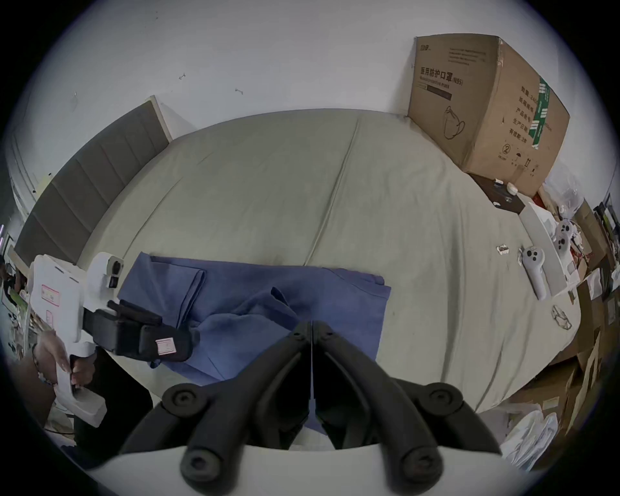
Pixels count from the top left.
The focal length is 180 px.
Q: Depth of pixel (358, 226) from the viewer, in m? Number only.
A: 0.301
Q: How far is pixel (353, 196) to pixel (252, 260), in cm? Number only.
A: 22.5
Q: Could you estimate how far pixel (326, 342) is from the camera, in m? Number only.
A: 0.081
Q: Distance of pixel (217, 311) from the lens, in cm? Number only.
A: 22.2
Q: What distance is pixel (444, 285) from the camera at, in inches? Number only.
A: 9.0
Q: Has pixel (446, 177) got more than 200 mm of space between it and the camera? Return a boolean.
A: true
